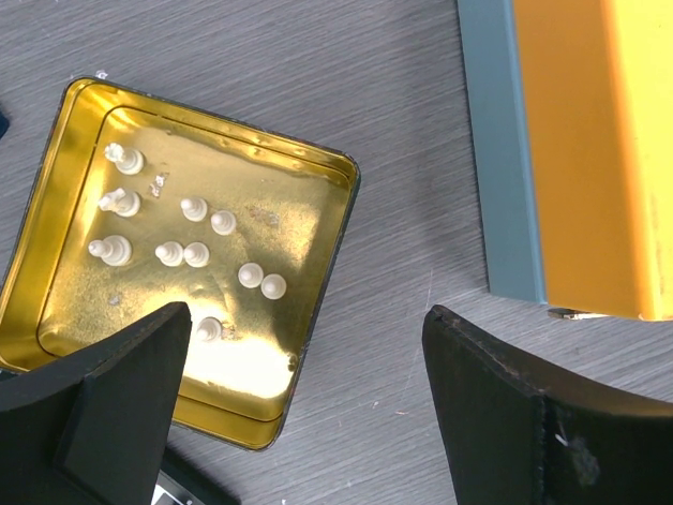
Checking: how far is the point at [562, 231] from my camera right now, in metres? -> Around 0.207 m
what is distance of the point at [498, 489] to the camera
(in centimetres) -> Around 9.1 cm
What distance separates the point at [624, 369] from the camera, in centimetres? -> Around 30.9 cm
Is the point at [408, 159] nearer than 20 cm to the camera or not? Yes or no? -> No
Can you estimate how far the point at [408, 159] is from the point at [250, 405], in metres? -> Around 0.191 m
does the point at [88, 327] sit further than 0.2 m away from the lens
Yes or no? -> Yes
